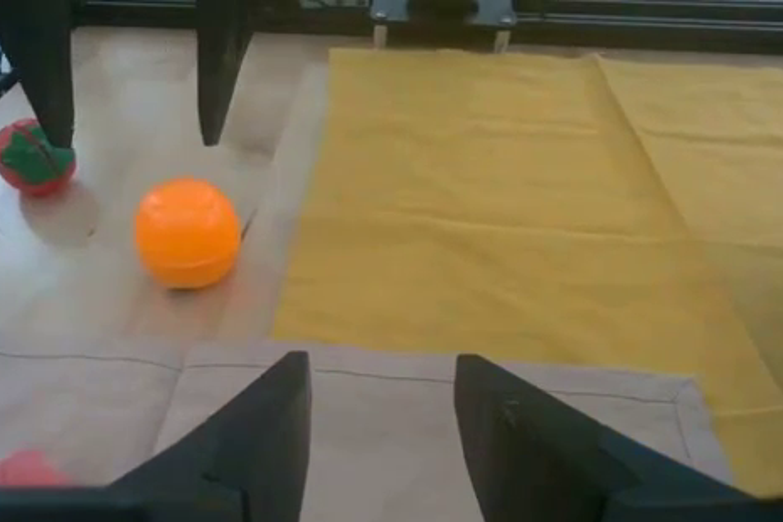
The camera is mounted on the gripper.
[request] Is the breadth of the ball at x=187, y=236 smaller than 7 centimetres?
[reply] yes
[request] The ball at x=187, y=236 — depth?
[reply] 25.9 centimetres
